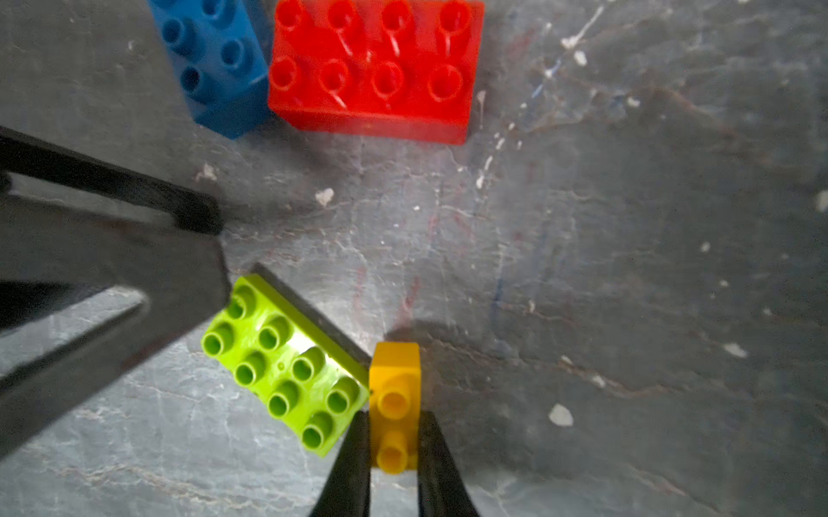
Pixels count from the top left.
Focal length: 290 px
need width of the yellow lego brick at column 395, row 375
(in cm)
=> 1.5 cm.
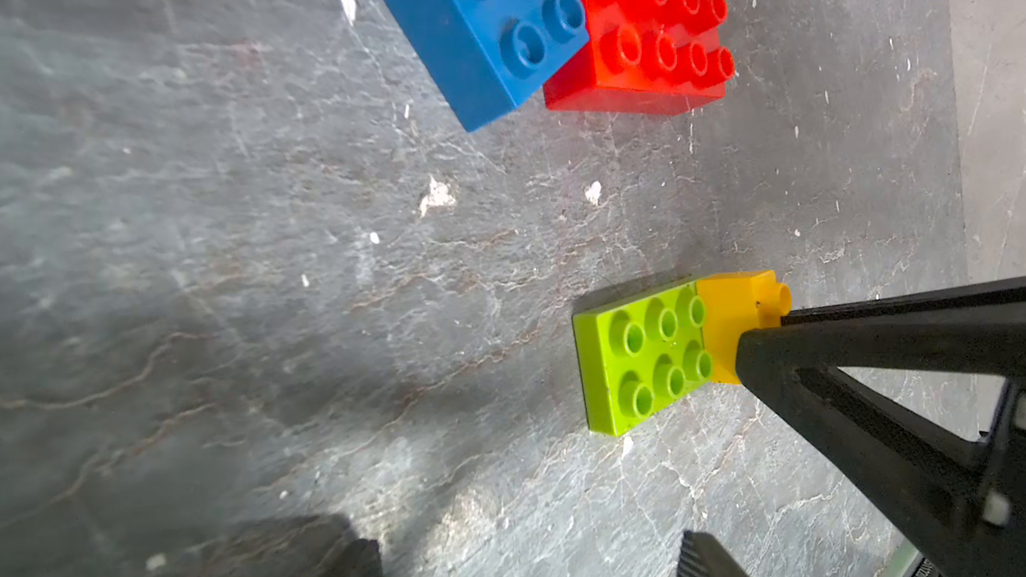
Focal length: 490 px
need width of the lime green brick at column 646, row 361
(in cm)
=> 3.1 cm.
